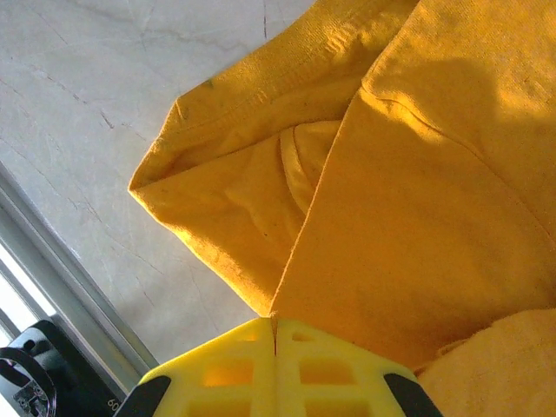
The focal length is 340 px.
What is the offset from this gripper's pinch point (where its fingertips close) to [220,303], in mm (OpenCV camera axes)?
(-33, 22, 116)

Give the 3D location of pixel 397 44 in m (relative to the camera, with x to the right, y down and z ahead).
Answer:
(0.056, -0.074, 0.151)

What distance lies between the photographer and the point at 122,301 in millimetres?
223

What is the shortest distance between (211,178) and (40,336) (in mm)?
179

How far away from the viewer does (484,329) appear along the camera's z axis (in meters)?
0.152

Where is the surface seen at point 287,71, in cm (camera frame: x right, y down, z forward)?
(0.7, -6.7, 16.5)

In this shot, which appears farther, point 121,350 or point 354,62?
point 121,350

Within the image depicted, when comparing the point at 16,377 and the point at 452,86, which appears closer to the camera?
the point at 452,86

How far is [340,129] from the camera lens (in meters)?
0.160

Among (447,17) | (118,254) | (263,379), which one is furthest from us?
(118,254)

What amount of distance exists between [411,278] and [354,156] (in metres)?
0.061

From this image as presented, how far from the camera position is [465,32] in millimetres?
147

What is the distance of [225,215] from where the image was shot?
0.176 metres

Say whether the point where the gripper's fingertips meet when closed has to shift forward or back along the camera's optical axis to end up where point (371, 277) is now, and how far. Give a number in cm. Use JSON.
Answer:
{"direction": "forward", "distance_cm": 6.2}

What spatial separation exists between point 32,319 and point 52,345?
0.96 inches

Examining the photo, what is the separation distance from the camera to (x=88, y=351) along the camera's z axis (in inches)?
9.39

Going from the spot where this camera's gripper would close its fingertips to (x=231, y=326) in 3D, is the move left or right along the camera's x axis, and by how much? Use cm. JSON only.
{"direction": "left", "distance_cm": 2.6}

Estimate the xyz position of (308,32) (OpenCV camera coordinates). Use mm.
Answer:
(17, -84, 160)

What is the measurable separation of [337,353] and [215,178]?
0.402ft

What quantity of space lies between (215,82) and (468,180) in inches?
5.21

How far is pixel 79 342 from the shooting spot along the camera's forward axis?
239 millimetres

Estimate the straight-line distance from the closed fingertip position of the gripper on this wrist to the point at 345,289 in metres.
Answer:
0.069

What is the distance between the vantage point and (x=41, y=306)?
9.29 inches

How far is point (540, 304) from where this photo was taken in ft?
0.489

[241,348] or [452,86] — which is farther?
[452,86]

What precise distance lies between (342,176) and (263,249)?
54mm

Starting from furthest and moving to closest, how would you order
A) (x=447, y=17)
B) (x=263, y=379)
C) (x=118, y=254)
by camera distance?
(x=118, y=254) > (x=447, y=17) > (x=263, y=379)
